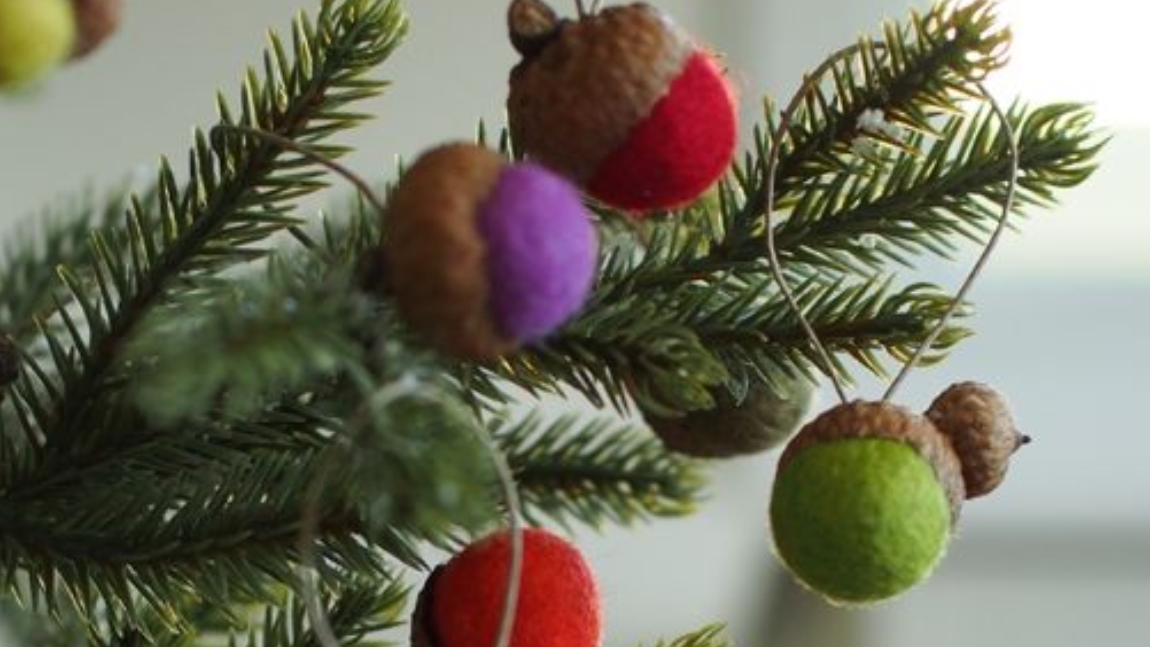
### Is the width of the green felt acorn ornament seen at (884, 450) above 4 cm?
No.

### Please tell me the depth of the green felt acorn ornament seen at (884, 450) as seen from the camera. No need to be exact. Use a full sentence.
The estimated depth of the green felt acorn ornament seen at (884, 450) from the camera is 28 cm.

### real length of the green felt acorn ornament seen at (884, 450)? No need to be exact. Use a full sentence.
The estimated length of the green felt acorn ornament seen at (884, 450) is 6 cm.

